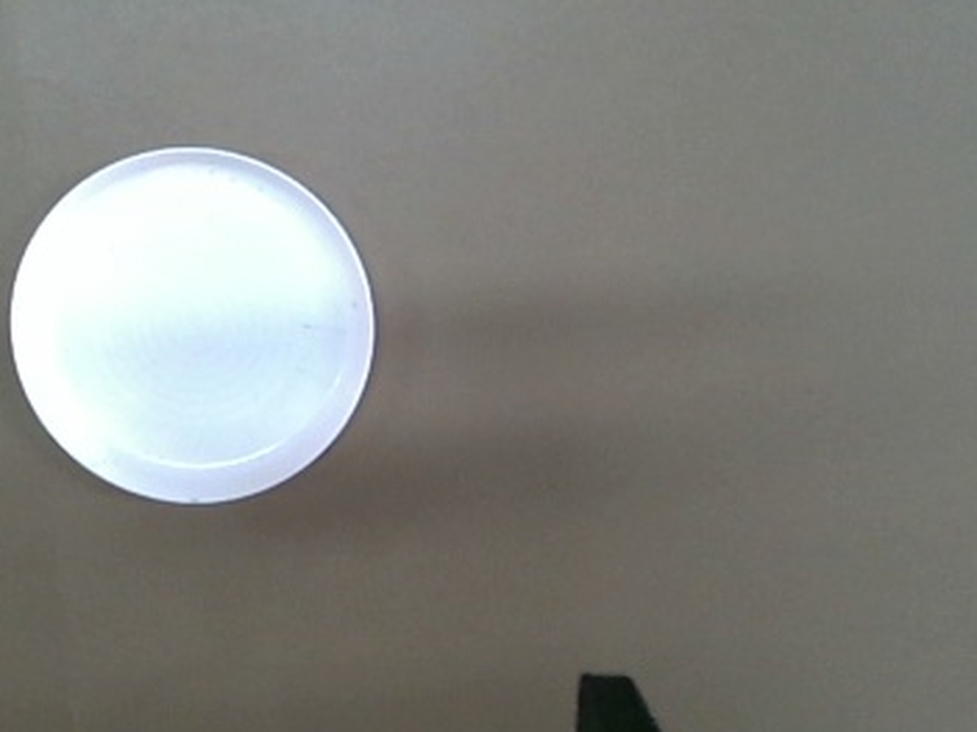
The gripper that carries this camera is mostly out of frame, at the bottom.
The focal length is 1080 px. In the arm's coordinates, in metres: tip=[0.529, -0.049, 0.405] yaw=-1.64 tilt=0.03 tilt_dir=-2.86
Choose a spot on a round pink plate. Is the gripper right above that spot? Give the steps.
Round pink plate: pixel (196, 324)
Spot straight below the gripper: (307, 312)
Gap right in the picture ~ -0.059 m
Gap up in the picture ~ -0.006 m
Picture right, in the arm's axes = (cos(yaw), sin(yaw)) = (cos(-1.64), sin(-1.64)) = (-0.069, -0.998)
Picture up, in the arm's axes = (-sin(yaw), cos(yaw)) = (0.998, -0.069)
Move = gap right * picture right + gap up * picture up = -0.059 * (-0.069, -0.998) + (-0.006) * (0.998, -0.069) = (-0.002, 0.059) m
New position = tip + move = (0.529, -0.049) + (-0.002, 0.059) = (0.527, 0.010) m
Distance to move = sqrt((-0.002)**2 + 0.059**2) = 0.059 m
Lined up (within 0.02 m)? 0.059 >= 0.02, so no
